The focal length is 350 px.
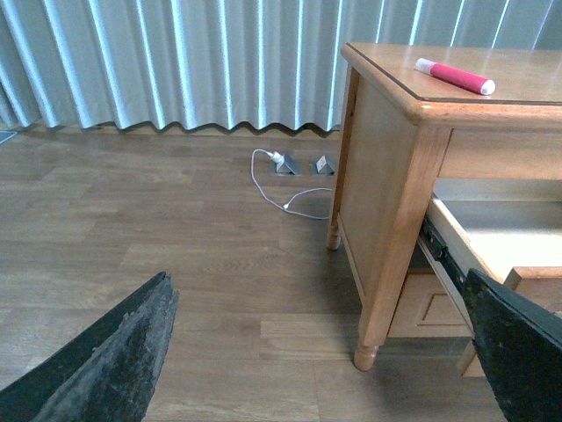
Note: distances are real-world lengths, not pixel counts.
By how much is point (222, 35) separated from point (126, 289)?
112.3 cm

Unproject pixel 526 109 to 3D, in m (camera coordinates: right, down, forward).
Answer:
(0.256, -0.110, 0.361)

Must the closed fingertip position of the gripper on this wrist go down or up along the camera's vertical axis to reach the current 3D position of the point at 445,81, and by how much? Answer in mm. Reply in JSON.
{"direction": "up", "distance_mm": 188}

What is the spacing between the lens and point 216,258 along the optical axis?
0.945 metres

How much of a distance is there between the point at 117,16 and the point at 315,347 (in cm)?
147.7

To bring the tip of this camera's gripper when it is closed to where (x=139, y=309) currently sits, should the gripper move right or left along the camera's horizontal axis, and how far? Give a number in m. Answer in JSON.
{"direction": "left", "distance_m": 0.042}

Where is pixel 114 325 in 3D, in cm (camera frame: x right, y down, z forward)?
(-3.6, 2.4, 7.5)

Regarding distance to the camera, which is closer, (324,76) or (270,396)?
(270,396)

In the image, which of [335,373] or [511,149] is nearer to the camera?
[511,149]

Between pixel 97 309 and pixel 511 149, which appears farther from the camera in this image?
pixel 97 309

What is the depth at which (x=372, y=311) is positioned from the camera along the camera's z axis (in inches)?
21.88

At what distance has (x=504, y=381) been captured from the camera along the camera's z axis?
3.24 inches

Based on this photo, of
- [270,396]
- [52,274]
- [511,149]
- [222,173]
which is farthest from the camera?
[222,173]

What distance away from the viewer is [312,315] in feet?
2.566

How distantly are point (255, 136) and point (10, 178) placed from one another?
1016mm

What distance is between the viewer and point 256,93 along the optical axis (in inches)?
63.95

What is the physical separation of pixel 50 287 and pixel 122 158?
776mm

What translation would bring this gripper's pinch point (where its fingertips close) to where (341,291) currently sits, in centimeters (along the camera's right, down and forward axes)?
(13.7, 16.2, 74.5)

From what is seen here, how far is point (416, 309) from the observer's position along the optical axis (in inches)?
21.71

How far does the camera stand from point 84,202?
1175mm

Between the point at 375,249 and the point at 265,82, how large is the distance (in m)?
1.272

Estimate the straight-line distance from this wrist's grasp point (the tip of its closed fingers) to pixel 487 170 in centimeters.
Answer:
39.7

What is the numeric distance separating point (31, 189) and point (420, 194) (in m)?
1.342

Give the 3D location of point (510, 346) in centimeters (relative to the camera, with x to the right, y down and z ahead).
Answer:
(5.3, 3.0, 8.0)

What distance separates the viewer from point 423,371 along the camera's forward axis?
663mm

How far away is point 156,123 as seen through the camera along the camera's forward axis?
1669mm

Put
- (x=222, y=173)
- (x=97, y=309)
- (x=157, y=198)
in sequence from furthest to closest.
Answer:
(x=222, y=173)
(x=157, y=198)
(x=97, y=309)
